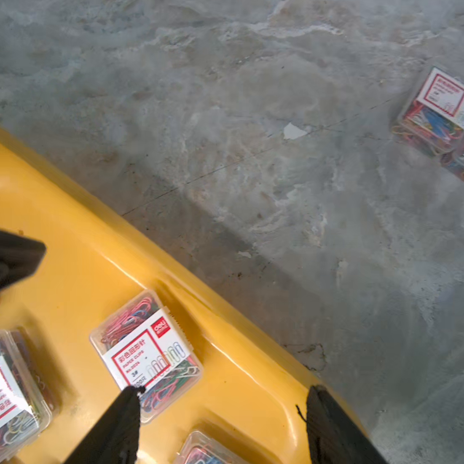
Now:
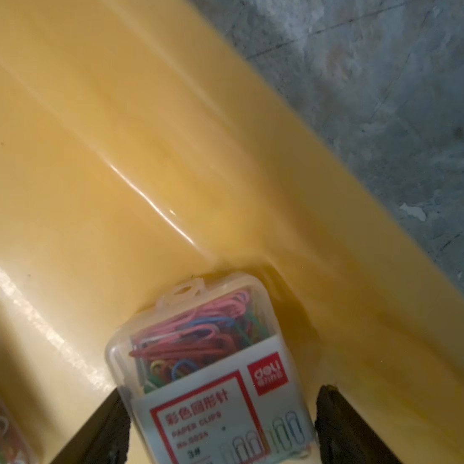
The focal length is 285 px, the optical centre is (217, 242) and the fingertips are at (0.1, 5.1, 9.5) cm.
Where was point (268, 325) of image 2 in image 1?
[158, 306]
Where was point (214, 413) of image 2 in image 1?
[140, 351]
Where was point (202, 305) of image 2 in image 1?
[130, 306]
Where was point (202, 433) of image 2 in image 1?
[136, 362]
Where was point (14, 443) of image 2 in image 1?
[48, 395]
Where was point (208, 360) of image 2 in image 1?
[134, 328]
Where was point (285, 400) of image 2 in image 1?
[171, 337]
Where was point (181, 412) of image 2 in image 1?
[125, 355]
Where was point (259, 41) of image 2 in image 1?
[162, 190]
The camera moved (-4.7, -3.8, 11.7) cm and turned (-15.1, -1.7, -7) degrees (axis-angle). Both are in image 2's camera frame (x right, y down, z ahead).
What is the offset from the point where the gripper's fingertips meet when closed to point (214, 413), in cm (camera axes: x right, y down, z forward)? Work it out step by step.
In image 1: (140, 351)
Lens distortion: small
With the camera's turn undone = (140, 351) rotated by (15.1, 1.7, 7) degrees = (146, 262)
Shift in y = 262 − 413 = -151 px
Pixels from centre = 262 − 242 = 20 px
Depth = (focal length × move down − pixels from centre × move ahead) ÷ shift = (285 × (-3.8) − 20 × 11.7) ÷ (-151) = (-1083 − 234) ÷ (-151) = -1317 ÷ (-151) = 8.7 cm
Right of the camera ≈ -0.1 cm
Down from the camera ≈ 4.9 cm
From the fingertips = (right, down, depth) − fingertips = (-0.1, 4.9, 8.7) − (0.1, 5.1, 9.5) = (-0.2, -0.2, -0.8) cm
Between the fingers? yes
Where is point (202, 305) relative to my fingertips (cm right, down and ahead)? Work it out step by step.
In image 1: (130, 306)
Lens distortion: small
With the camera's turn undone = (130, 306) rotated by (15.1, 1.7, 7) degrees = (138, 220)
Shift in y = 220 − 305 = -85 px
Pixels from centre = 220 − 242 = -22 px
Depth = (focal length × move down − pixels from centre × move ahead) ÷ shift = (285 × (-3.8) − (-22) × 11.7) ÷ (-85) = (-1083 − (-257.4)) ÷ (-85) = -825.6 ÷ (-85) = 9.7 cm
Right of the camera = (x − centre x) × depth ÷ focal length = (202 − 217) × 9.7 ÷ 285 = -0.5 cm
Down from the camera = (y − centre y) × depth ÷ focal length = (305 − 242) × 9.7 ÷ 285 = 2.1 cm
From the fingertips = (right, down, depth) − fingertips = (-0.5, 2.1, 9.7) − (0.1, 5.1, 9.5) = (-0.6, -3.0, 0.2) cm
Between the fingers? no
